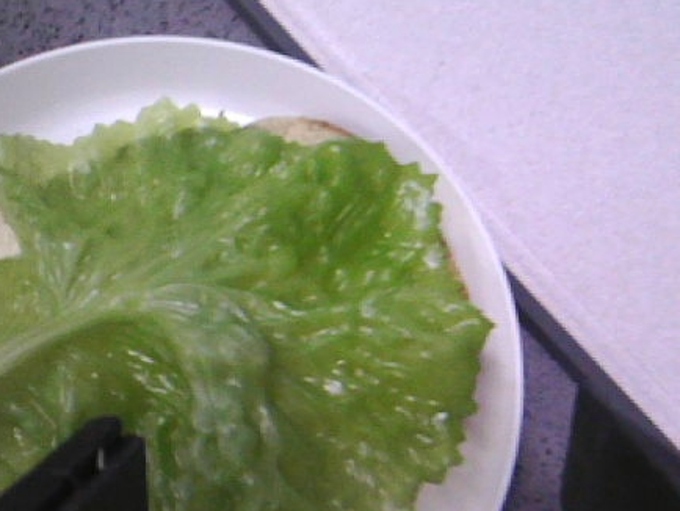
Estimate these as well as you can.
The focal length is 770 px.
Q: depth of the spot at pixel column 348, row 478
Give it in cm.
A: Roughly 16.8 cm.
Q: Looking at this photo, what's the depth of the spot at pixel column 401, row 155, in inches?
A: Maybe 9.0 in.
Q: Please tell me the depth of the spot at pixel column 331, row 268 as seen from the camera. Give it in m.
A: Maybe 0.190 m.
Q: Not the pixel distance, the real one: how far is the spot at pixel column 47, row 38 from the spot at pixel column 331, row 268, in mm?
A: Somewhere around 130 mm.
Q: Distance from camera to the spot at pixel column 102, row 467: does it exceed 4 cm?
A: Yes.
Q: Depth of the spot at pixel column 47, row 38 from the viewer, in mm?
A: That's 248 mm.
